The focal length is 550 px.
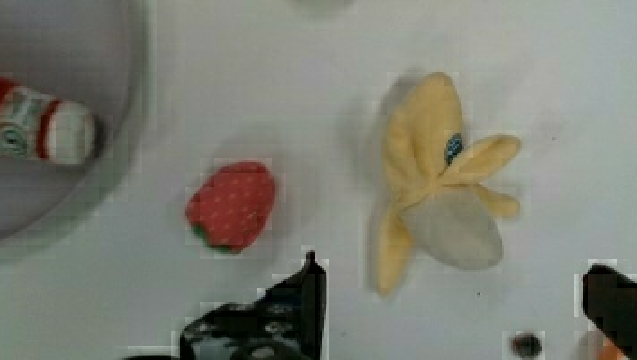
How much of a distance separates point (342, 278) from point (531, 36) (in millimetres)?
187

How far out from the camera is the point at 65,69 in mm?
350

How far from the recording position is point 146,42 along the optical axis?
35.1cm

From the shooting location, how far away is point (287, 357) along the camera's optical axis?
3.92 inches

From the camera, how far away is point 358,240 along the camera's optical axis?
0.328 meters

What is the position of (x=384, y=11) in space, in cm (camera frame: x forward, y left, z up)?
(34.4, -4.1, 10.5)

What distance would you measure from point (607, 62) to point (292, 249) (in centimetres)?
22.1

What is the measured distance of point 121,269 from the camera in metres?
0.336

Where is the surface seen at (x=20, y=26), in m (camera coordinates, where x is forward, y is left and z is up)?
(0.355, 0.184, 0.095)

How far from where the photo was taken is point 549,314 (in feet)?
1.029

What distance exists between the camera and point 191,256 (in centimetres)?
33.4

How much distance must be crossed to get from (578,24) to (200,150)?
0.243m

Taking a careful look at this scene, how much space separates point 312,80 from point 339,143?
0.140 ft

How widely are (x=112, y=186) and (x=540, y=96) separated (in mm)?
265

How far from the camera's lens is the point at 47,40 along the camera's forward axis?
35.3 centimetres

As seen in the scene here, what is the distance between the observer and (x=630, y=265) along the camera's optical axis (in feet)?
1.027

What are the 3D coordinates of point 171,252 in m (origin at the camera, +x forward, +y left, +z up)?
(0.335, 0.087, -0.043)

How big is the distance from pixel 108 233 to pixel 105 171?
0.037 meters
